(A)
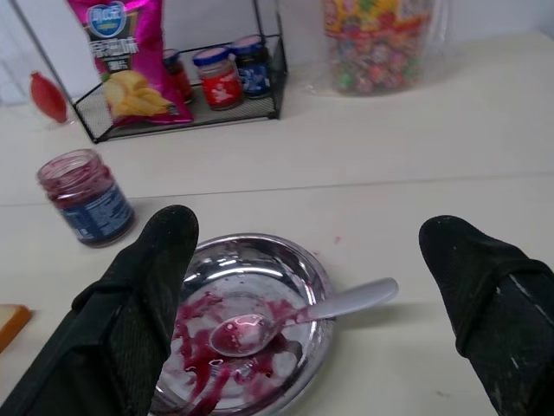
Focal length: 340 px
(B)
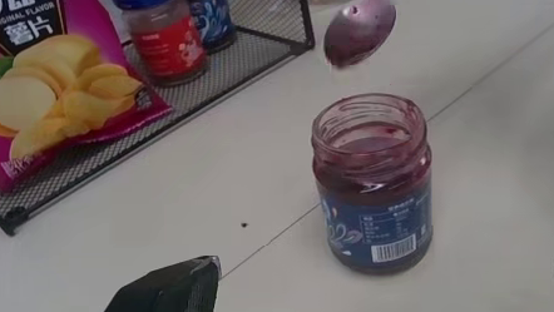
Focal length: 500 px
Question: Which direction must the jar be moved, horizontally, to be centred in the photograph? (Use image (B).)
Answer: Left

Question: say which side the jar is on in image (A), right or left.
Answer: Left

